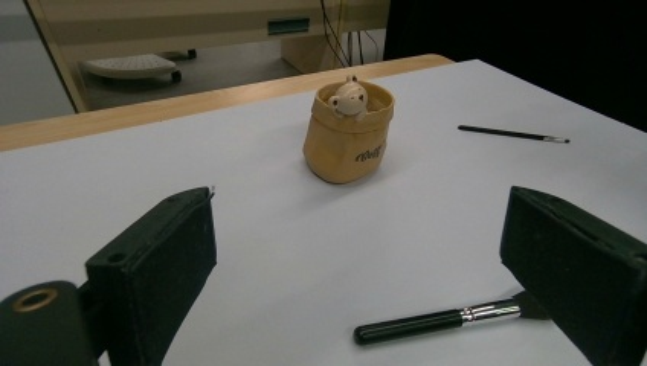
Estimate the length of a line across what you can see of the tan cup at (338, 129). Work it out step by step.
Physical size ≈ 7.3 cm
Edge pixels: (310, 123), (384, 140)
Apparent size = √((384 − 310)² + (140 − 123)²) = 76 px
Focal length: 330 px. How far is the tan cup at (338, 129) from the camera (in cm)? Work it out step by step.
Distance from the camera = focal length × physical size ÷ apparent size = 330 × 7.3 ÷ 76 = 31.7 cm
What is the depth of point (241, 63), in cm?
206.0
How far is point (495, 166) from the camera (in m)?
0.381
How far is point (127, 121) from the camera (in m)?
0.418
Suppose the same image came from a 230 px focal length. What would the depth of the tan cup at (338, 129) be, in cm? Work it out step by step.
Distance from the camera = focal length × physical size ÷ apparent size = 230 × 7.3 ÷ 76 = 22.1 cm
